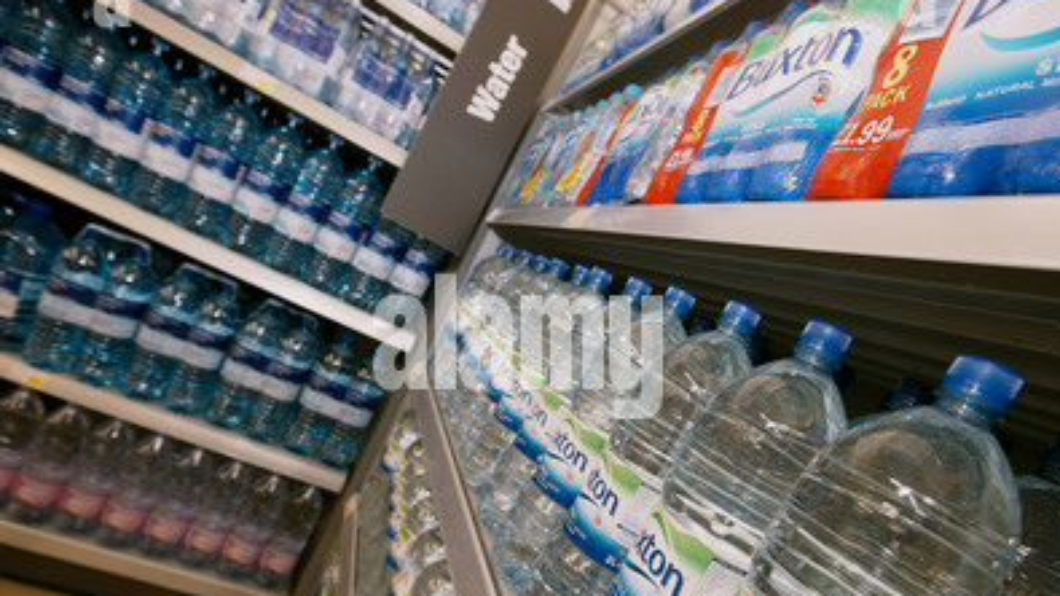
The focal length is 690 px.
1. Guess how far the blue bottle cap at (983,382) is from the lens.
~289 mm
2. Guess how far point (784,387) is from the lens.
~423 mm
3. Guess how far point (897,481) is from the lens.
~346 mm
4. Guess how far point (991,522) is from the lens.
~326 mm
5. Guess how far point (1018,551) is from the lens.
~322 mm
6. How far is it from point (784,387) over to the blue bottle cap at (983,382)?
~137 mm
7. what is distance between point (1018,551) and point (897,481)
~57 mm
